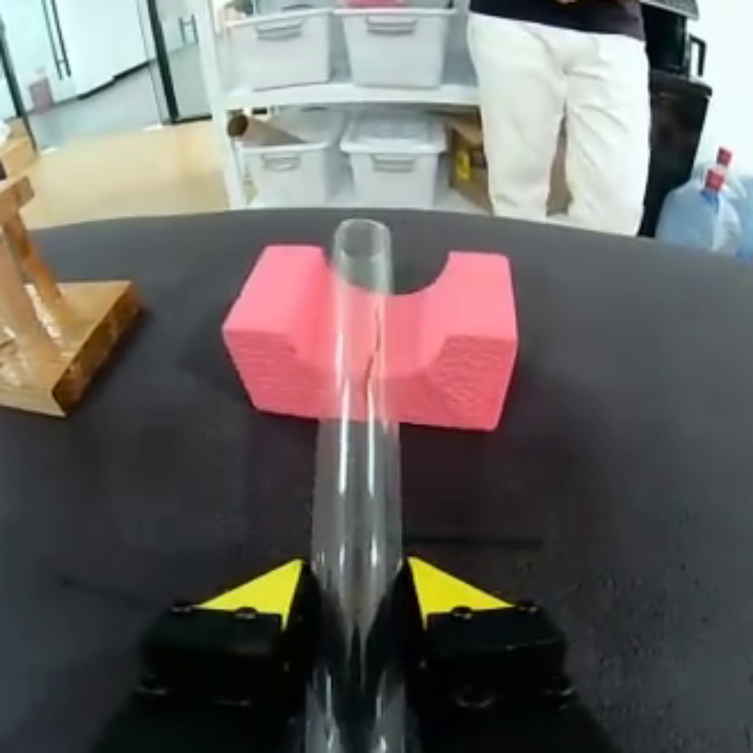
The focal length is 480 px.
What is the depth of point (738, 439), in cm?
14.0
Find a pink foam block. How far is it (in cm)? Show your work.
Position in the image: (457, 343)
Edges: (225, 324), (516, 344)
Span in the image = sqrt((516 - 225)^2 + (344 - 324)^2) = 292 px
True span ≈ 8.2 cm
Depth = focal length * true span / span in the image = 480 * 8.2 / 292 = 13.5 cm
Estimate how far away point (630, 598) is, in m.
0.109
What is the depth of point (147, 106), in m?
3.010
